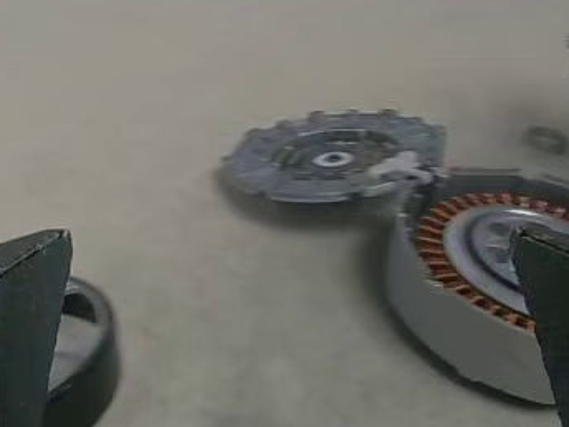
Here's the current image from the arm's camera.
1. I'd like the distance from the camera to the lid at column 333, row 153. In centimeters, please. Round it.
approximately 25 centimetres
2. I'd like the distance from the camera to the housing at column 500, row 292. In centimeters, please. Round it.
approximately 19 centimetres
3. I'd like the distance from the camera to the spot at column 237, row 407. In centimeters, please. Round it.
approximately 17 centimetres
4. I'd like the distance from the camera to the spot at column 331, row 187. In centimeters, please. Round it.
approximately 23 centimetres
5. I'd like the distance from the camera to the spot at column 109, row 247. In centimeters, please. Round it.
approximately 22 centimetres
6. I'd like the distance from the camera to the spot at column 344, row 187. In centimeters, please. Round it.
approximately 23 centimetres
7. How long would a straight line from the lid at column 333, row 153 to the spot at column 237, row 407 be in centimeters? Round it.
approximately 11 centimetres
